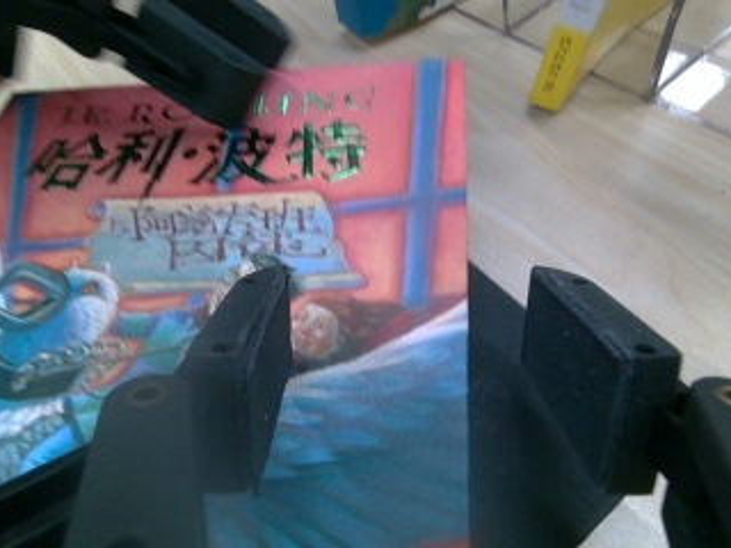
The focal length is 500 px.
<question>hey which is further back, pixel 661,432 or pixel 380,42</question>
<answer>pixel 380,42</answer>
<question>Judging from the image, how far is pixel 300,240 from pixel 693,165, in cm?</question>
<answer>around 16.0 centimetres</answer>
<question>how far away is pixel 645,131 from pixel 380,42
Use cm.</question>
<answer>around 13.9 centimetres</answer>
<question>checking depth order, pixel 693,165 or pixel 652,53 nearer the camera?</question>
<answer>pixel 693,165</answer>
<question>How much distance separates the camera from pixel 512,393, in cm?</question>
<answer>around 14.6 centimetres</answer>
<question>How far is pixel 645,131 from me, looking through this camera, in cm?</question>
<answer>around 20.3 centimetres</answer>
